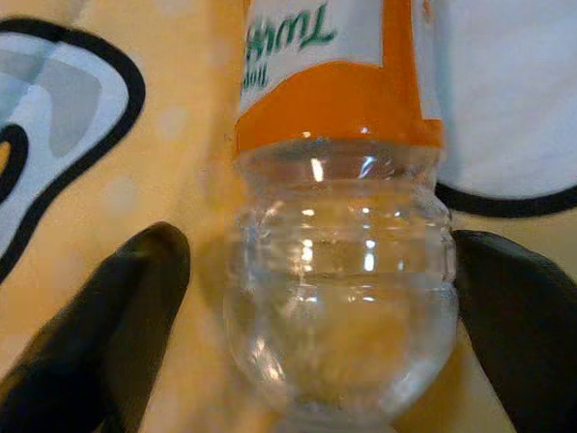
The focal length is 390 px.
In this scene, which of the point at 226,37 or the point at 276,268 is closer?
the point at 276,268

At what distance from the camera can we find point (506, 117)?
108mm

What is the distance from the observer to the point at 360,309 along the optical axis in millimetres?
83

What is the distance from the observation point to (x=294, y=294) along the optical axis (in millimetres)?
85

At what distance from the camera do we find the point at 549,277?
7.0 centimetres

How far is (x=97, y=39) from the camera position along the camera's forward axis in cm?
12.6

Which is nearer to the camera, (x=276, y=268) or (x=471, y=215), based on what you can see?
(x=276, y=268)

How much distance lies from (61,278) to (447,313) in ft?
0.341

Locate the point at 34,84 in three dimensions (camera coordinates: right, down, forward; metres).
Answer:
(-0.083, -0.043, 0.124)

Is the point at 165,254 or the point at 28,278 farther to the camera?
the point at 28,278

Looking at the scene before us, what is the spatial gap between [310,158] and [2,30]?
0.377 feet

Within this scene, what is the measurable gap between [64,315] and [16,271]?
6.5 cm

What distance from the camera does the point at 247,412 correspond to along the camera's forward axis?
10.2 cm

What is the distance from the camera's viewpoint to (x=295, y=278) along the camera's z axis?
8.5 centimetres

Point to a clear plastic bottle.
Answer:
(340,268)

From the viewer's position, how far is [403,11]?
84mm

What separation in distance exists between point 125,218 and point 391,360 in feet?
0.270

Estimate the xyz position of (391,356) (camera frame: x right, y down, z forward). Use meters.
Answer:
(0.022, 0.030, 0.083)
